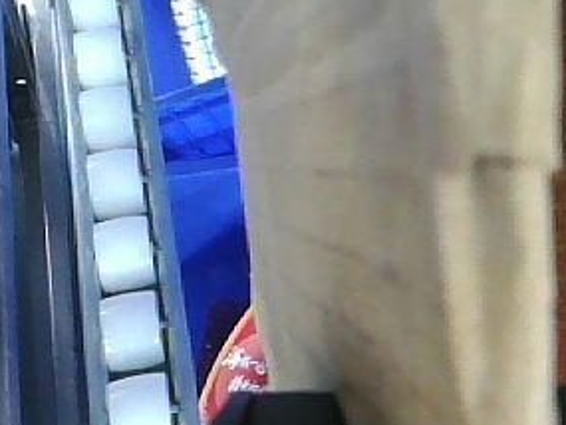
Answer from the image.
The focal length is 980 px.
The white roller track seen at column 100, row 197 or point column 386, row 52, farther from camera?

the white roller track seen at column 100, row 197

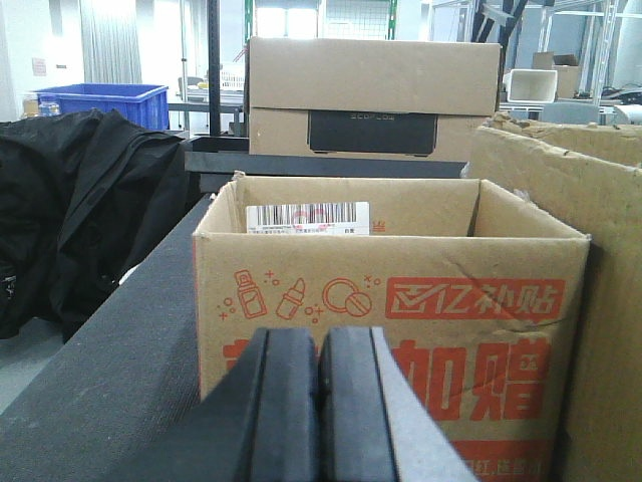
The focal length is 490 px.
The black label seen at column 372, row 133 or point column 622, row 366, farther from camera?

the black label seen at column 372, row 133

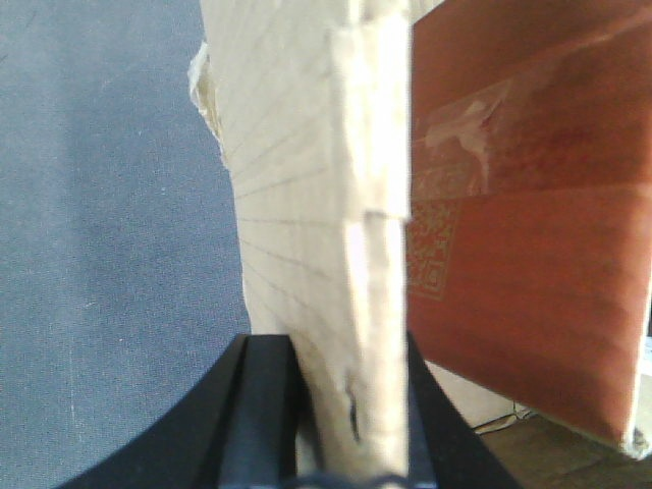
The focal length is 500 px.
The box seen at column 294, row 152 or the reddish-brown panel seen at column 531, row 256, farther from camera?

the reddish-brown panel

